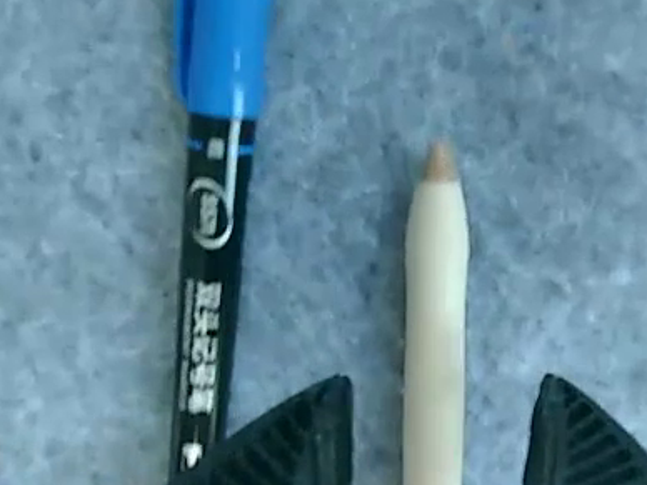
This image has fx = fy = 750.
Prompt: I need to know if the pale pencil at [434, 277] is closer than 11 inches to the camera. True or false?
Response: true

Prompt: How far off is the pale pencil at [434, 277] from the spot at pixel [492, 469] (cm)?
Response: 4 centimeters

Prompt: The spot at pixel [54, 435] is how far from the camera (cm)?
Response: 15 centimeters

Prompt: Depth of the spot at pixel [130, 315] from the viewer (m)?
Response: 0.14 meters

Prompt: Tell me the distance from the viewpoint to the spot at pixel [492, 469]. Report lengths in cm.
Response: 14 centimeters

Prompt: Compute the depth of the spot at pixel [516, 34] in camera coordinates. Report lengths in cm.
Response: 12 centimeters

